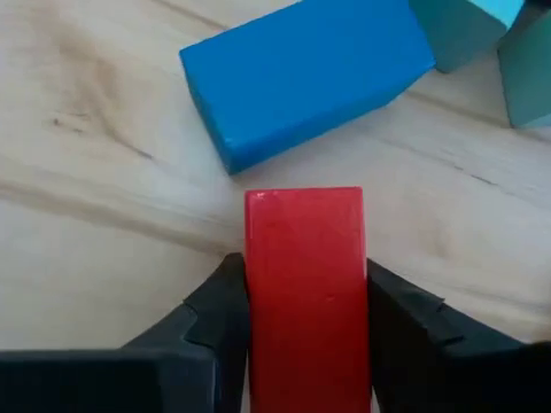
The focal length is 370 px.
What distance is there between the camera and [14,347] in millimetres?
110

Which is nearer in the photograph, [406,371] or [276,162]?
[406,371]

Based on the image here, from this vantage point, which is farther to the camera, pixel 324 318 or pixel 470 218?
pixel 470 218

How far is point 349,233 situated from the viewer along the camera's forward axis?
3.48 inches

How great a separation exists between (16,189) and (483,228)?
153mm

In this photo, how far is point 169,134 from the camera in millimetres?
120

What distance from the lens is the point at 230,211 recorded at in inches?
4.70

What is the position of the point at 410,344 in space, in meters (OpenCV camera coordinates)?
(0.025, 0.026, 0.070)

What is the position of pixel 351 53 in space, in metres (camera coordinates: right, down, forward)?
(0.019, -0.039, 0.096)

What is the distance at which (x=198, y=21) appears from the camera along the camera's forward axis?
123mm

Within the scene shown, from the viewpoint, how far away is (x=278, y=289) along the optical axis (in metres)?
0.09

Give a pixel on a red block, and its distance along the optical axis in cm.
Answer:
[307, 275], 8.7 cm

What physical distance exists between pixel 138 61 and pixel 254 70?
50 mm

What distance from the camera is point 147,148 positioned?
119 millimetres

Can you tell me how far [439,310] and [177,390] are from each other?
5.3 cm

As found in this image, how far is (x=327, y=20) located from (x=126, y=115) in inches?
2.68

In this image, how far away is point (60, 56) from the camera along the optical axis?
118mm

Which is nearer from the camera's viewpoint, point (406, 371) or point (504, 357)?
point (504, 357)
